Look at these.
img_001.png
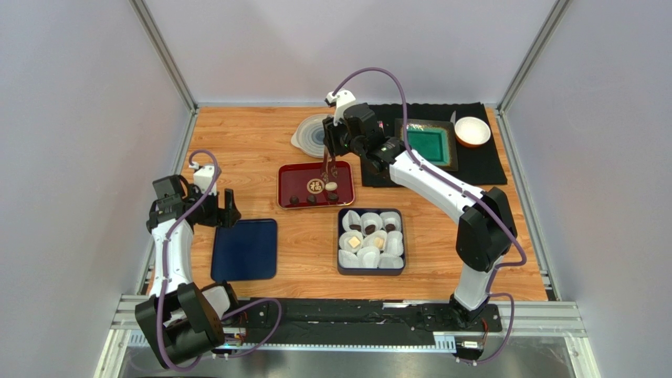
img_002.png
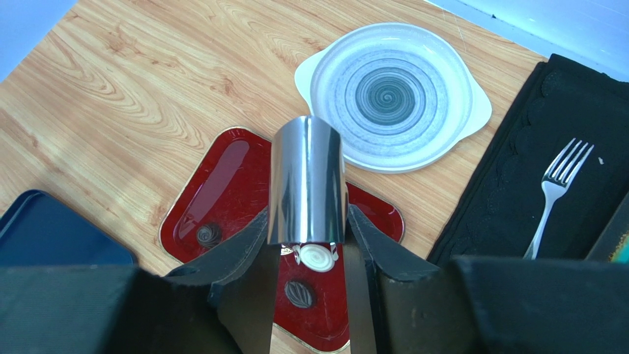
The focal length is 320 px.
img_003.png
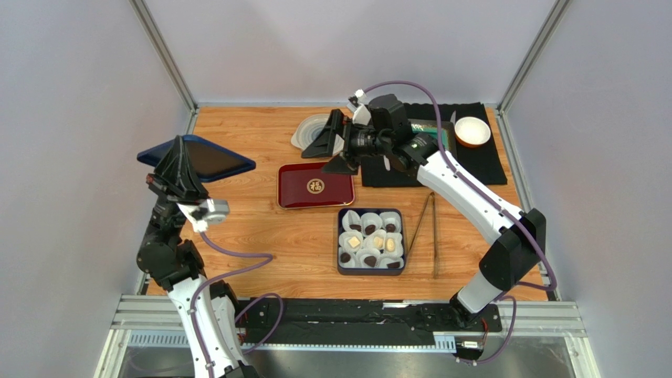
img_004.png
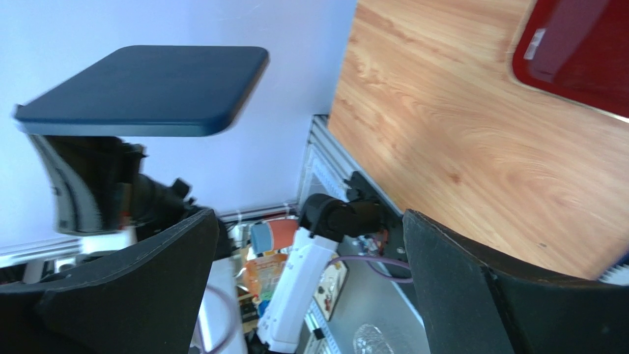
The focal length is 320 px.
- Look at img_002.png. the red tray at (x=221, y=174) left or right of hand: Left
